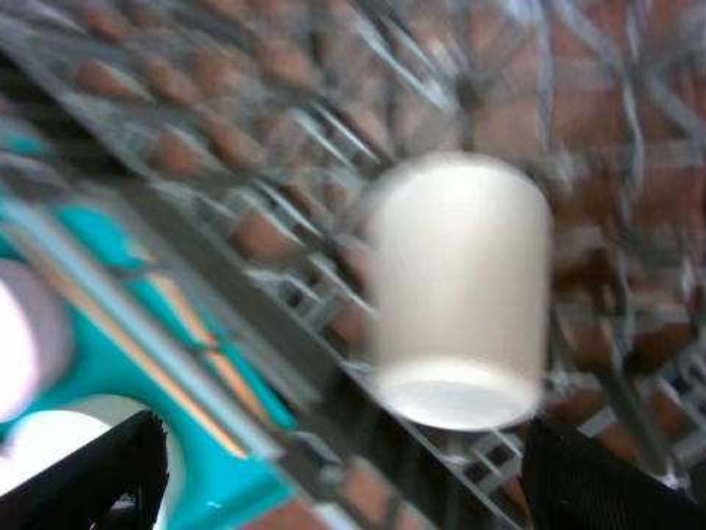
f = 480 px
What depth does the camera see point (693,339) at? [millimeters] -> around 222 mm
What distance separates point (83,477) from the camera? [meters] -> around 0.066 m
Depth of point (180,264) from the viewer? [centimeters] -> around 24.4 cm
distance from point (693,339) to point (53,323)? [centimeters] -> around 37.9 cm
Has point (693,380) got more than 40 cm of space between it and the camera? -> no
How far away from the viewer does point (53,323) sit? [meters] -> around 0.324 m
